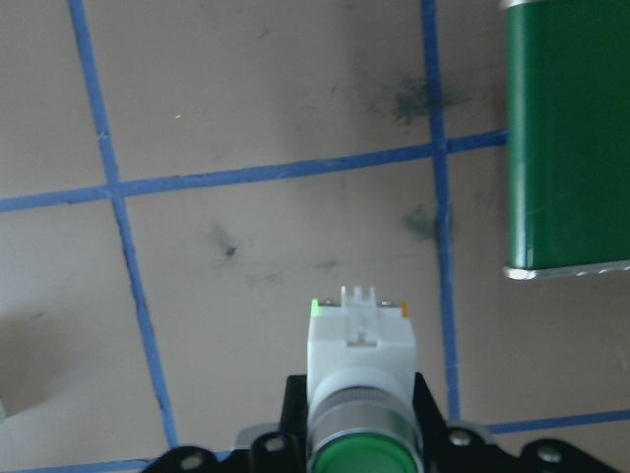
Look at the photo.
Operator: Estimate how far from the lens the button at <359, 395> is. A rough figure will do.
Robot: Depth: 5 in.
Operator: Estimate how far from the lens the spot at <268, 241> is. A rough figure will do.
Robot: Depth: 14 in.
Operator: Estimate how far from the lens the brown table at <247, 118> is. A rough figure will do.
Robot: Depth: 13 in.
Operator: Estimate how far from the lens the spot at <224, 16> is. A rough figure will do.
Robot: Depth: 12 in.
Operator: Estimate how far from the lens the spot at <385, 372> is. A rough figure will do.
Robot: Depth: 5 in.
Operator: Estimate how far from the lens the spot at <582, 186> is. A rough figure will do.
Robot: Depth: 11 in.
